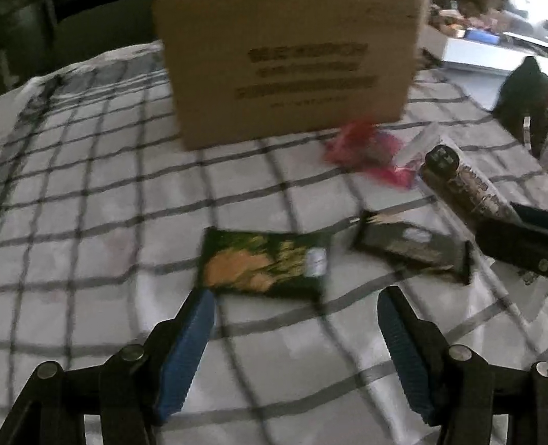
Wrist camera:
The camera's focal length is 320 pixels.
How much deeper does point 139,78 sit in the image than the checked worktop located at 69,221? approximately 18.6 centimetres
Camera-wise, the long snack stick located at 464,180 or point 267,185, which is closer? the long snack stick located at 464,180
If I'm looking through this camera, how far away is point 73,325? approximately 17.9 centimetres
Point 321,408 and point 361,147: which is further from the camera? point 361,147
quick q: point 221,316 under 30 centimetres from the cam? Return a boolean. true
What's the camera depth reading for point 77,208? approximately 24.9 centimetres
